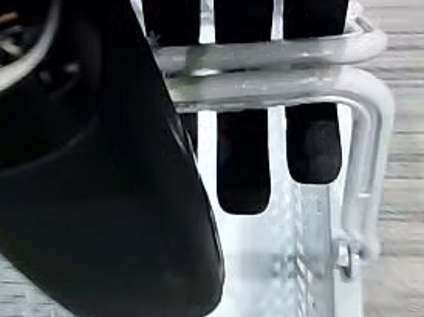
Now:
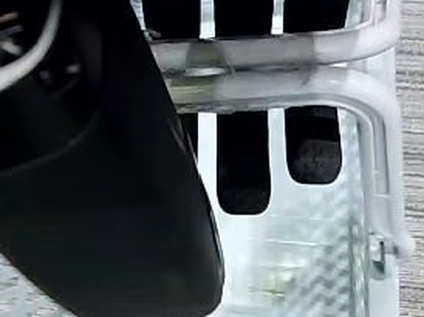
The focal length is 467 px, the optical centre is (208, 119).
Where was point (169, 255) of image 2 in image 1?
on the gripper
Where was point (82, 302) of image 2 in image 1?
on the gripper
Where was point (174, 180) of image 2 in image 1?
on the gripper
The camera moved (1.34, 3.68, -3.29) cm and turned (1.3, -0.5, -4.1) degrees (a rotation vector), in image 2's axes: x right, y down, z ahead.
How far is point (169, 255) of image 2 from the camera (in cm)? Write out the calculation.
Same point in image 1: it moves with the camera, so can't triangulate
Depth by eye ≈ 7.8 cm
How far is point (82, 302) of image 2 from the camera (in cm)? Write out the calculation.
Same point in image 1: it moves with the camera, so can't triangulate
Depth by eye ≈ 8.0 cm
